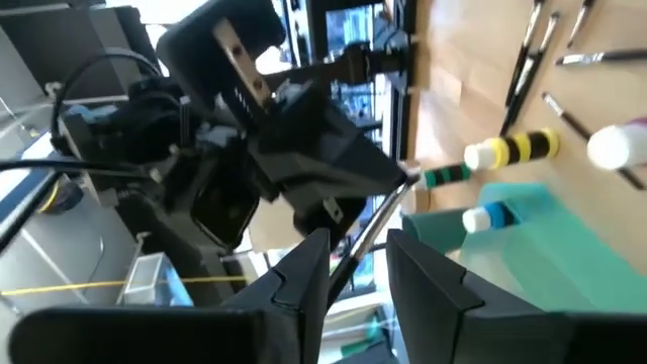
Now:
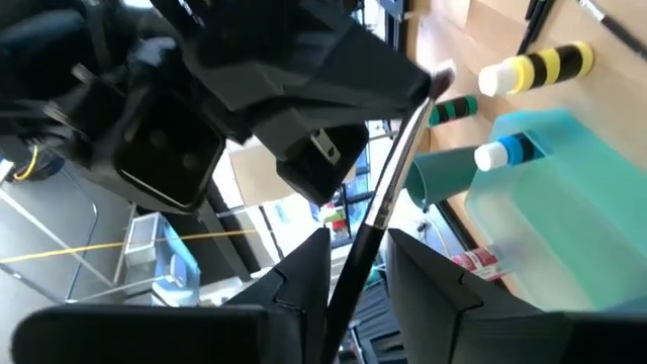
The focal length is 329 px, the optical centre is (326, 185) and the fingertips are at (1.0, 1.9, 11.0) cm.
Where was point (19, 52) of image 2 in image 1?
[125, 131]
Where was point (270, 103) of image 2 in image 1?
[299, 178]
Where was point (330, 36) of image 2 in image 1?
[343, 139]
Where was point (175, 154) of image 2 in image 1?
[223, 207]
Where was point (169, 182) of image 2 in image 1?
[217, 229]
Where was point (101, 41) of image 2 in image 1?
[186, 128]
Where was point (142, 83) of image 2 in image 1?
[210, 157]
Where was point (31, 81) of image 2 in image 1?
[129, 151]
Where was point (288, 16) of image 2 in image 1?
[316, 123]
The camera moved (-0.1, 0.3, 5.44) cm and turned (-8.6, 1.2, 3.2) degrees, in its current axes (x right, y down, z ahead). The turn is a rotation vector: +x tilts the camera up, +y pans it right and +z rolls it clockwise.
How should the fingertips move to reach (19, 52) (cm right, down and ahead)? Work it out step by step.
Match in image 1: (125, 131)
Lens distortion: small
Without the rotation = (125, 131) rotated by (8.6, -1.2, -3.2) degrees = (104, 90)
Parallax in x = 104 - 19 = 85 px
Pixels from centre = 104 - 326 = -222 px
Depth = (focal length · move right - pixels from centre · move ahead) / parallax = (329 · (-0.1) - (-222) · 5.44) / 85 = (-32.9 - (-1207.68)) / 85 = 1174.78 / 85 = 13.8 cm
Right of the camera ≈ -13.0 cm
Down from the camera ≈ -5.7 cm
Offset = (right, down, depth) - fingertips = (-13.0, -5.7, 13.8) - (1.0, 1.9, 11.0) = (-14.0, -7.6, 2.8) cm
Would closing now pinch that exact spot? no
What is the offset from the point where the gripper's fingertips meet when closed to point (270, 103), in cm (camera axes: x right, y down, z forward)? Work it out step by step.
Match in image 1: (299, 178)
Lens distortion: small
Without the rotation = (299, 178) rotated by (8.6, -1.2, -3.2) degrees = (290, 130)
Parallax in y = 130 - 103 = 27 px
Pixels from centre = 130 - 185 = -55 px
Depth = (focal length · move down - pixels from centre · move ahead) / parallax = (329 · 0.3 - (-55) · 5.44) / 27 = (98.7 - (-299.2)) / 27 = 397.9 / 27 = 14.7 cm
Right of the camera = (x - centre x) · depth / focal length = (270 - 326) · 14.7 / 329 = -2.5 cm
Down from the camera = (y - centre y) · depth / focal length = (103 - 185) · 14.7 / 329 = -3.7 cm
Offset = (right, down, depth) - fingertips = (-2.5, -3.7, 14.7) - (1.0, 1.9, 11.0) = (-3.5, -5.6, 3.7) cm
Would closing now pinch that exact spot? no
